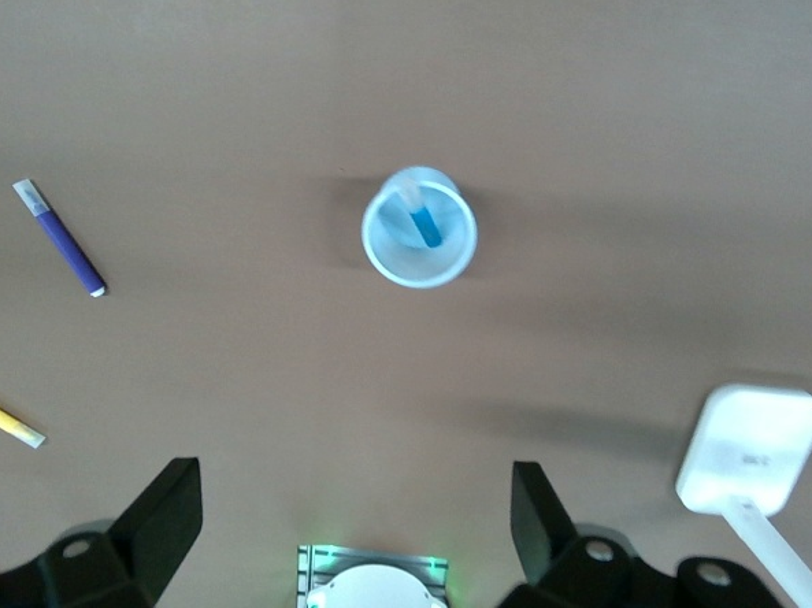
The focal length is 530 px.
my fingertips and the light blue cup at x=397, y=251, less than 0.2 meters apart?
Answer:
nope
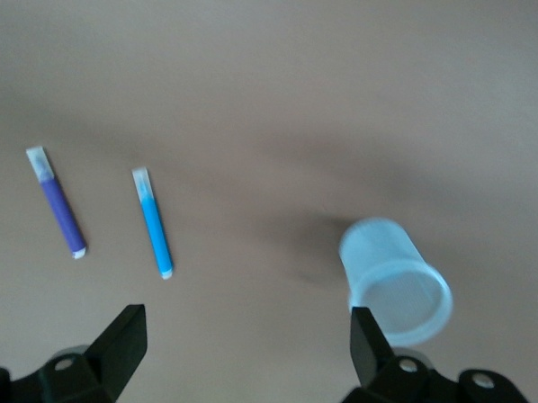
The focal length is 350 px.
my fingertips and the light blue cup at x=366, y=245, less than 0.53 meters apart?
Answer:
yep
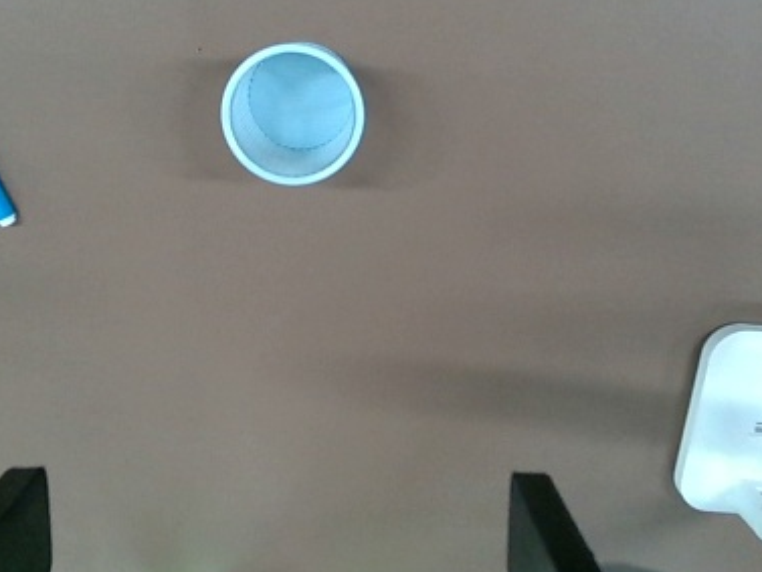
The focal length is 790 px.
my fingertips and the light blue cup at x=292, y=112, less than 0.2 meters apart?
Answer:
nope
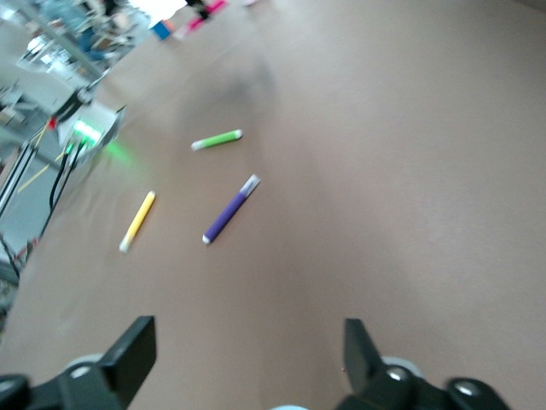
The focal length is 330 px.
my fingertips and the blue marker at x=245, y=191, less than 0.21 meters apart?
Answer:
nope
